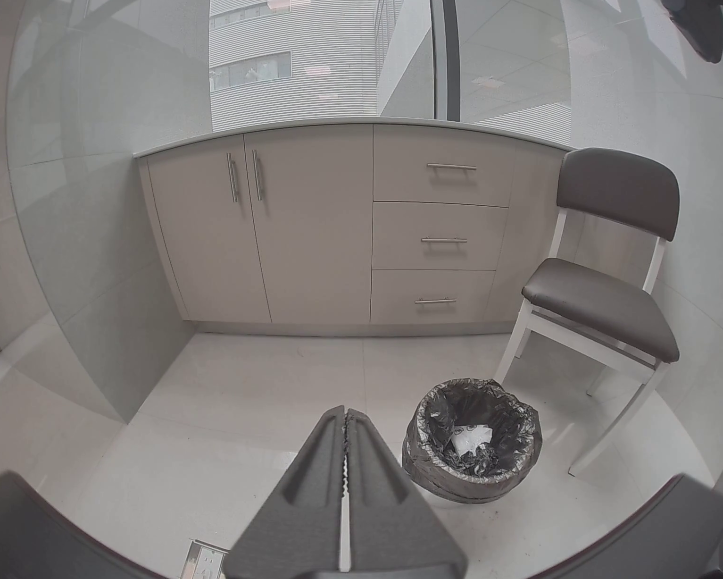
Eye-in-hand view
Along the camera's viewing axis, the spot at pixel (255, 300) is 84.5 cm out.
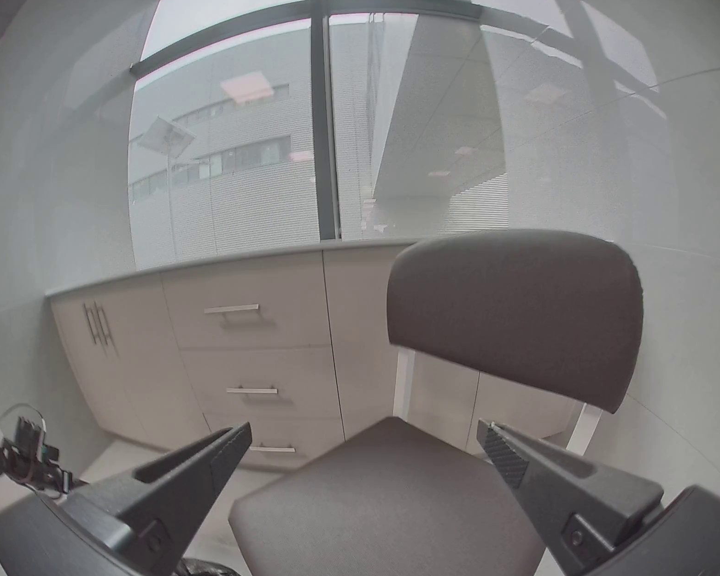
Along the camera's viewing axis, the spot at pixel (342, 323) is 53.7 cm out.
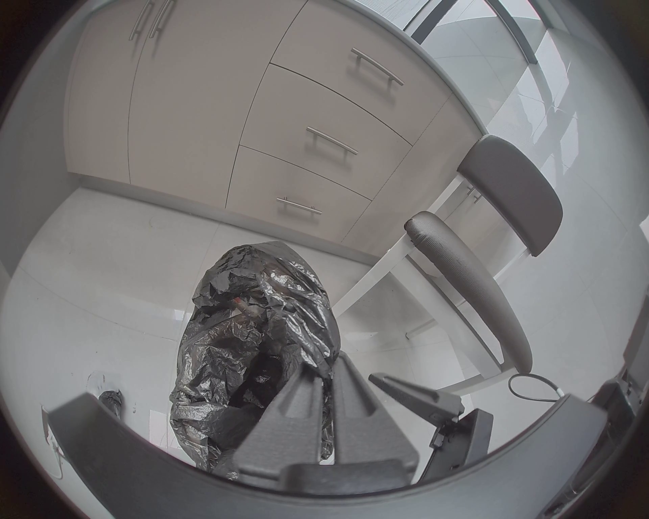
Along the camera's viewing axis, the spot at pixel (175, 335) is 32.5 cm out.
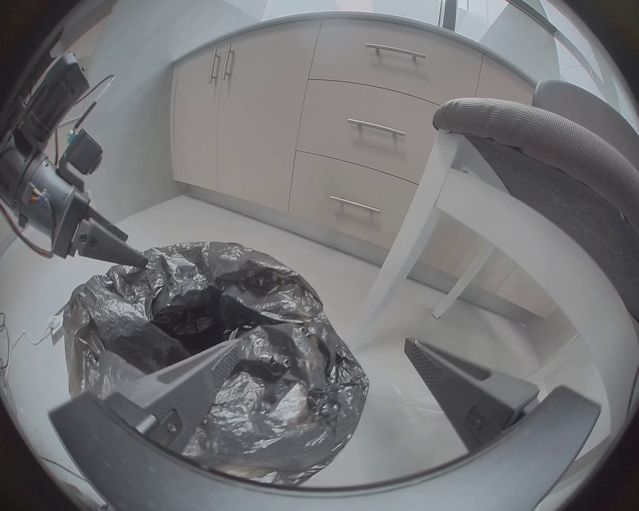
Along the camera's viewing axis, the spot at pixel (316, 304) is 15.3 cm out.
